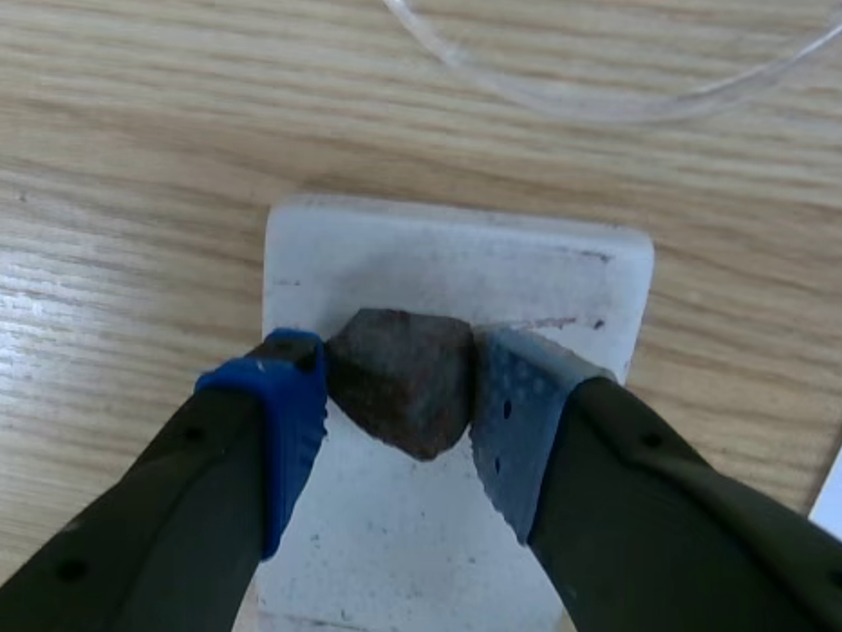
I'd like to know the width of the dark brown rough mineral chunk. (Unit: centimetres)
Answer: 2.8 centimeters.
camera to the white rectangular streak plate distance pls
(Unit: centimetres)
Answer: 14.2 centimeters.
